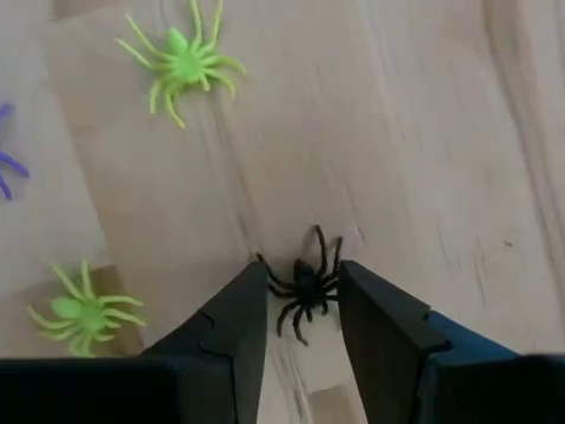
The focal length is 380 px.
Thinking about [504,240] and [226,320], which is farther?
[504,240]

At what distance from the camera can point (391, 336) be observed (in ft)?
0.230

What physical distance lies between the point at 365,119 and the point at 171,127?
0.180 ft

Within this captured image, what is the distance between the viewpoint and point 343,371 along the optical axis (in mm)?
118

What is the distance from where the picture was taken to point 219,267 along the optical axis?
4.43 inches

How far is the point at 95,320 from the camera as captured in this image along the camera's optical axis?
0.372 ft

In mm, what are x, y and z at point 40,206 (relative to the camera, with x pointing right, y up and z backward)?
(-71, 2, -109)

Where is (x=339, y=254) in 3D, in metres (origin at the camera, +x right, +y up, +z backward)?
(0.017, -0.013, -0.113)

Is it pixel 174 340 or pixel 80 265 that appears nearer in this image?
pixel 174 340

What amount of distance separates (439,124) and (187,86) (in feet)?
0.235

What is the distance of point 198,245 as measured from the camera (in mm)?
111

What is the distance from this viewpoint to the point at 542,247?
0.114 meters

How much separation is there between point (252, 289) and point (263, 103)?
0.052 metres

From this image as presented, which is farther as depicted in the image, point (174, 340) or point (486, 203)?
point (486, 203)

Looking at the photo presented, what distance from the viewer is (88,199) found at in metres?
0.109

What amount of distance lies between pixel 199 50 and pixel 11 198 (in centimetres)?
7.0

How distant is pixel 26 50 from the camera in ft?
0.338
